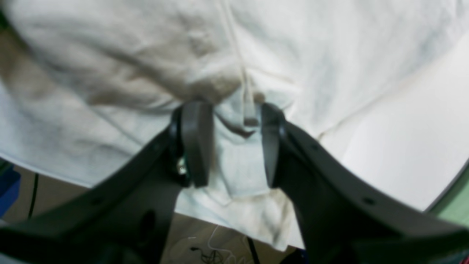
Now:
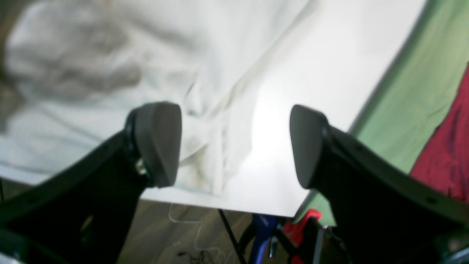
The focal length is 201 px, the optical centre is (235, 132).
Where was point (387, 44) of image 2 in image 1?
out of view
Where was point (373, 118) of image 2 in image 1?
out of view
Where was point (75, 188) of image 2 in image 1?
on the gripper
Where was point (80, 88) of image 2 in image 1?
[154, 92]
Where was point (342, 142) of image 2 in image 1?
on the gripper
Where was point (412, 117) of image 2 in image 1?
out of view
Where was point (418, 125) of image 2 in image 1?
out of view
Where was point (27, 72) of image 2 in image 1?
[93, 63]
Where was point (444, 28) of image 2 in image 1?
out of view
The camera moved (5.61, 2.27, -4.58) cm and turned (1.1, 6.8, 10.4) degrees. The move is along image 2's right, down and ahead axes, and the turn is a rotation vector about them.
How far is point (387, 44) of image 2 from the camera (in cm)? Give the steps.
In image 1: out of view, so can't triangulate
Depth by eye ≈ 21.9 cm
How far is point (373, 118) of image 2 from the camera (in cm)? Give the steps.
In image 1: out of view, so can't triangulate
Depth by eye ≈ 25.8 cm
